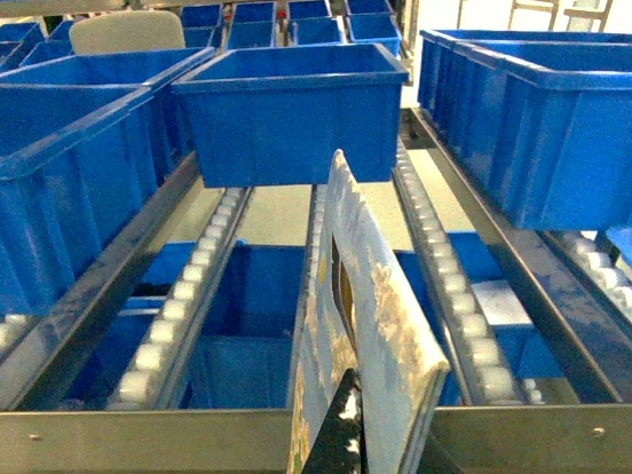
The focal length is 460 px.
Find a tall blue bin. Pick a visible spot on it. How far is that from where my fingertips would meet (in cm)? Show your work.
Where the fingertips would meet: at (360, 387), depth ~ 10.0 cm
Tall blue bin: at (261, 127), depth ~ 71.6 cm
Forward = object depth - fingertip depth = 71.6 - 10.0 = 61.6 cm
Right of the fingertips ~ -10.0 cm
Down from the fingertips ~ -26.5 cm
Straight-line distance = sqrt(forward**2 + right**2 + down**2) = sqrt(61.6**2 + (-10.0)**2 + (-26.5)**2) = 67.8 cm
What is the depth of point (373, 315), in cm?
8.4
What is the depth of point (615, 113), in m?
0.457
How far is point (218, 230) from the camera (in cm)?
74.8
